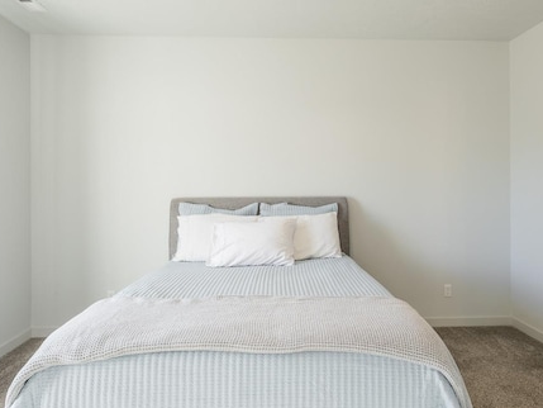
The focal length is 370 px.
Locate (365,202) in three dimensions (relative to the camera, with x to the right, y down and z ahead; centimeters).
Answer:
(81, -2, 316)

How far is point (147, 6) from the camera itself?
2.57 m

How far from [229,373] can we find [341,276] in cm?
104

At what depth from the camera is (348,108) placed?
3.13 m

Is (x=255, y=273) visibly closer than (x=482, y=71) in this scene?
Yes

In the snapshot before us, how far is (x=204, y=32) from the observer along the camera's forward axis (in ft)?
9.79

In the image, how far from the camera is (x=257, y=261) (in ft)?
8.26

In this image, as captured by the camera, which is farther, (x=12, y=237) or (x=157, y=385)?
(x=12, y=237)

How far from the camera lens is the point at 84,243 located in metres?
3.16

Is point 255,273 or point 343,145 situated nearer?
point 255,273

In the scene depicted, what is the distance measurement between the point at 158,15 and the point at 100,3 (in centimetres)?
38

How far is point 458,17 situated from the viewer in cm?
266

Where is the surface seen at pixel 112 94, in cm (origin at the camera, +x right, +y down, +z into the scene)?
(-133, -92, 311)

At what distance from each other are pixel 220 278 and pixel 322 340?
103 centimetres

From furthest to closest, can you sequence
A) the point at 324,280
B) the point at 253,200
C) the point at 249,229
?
the point at 253,200, the point at 249,229, the point at 324,280

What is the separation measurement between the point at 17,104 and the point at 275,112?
2.03m

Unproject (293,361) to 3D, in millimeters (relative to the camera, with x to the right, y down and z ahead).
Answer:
(73, 513, 1227)

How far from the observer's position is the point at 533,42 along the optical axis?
111 inches

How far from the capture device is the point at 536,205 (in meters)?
2.87

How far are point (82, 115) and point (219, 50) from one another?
4.14 ft

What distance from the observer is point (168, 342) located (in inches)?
49.3

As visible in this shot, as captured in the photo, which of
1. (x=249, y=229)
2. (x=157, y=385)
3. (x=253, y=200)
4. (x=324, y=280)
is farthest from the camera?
(x=253, y=200)

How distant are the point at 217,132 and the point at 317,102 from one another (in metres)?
0.89
